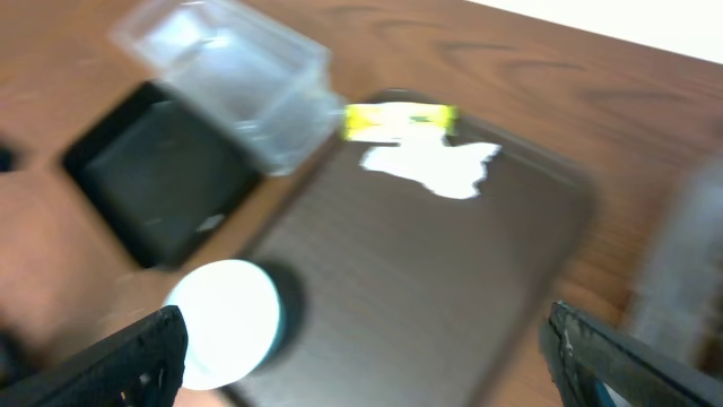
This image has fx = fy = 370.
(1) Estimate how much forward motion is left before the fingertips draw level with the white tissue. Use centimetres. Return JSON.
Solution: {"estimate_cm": 31.9}
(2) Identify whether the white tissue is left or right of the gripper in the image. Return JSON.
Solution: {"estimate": "right"}
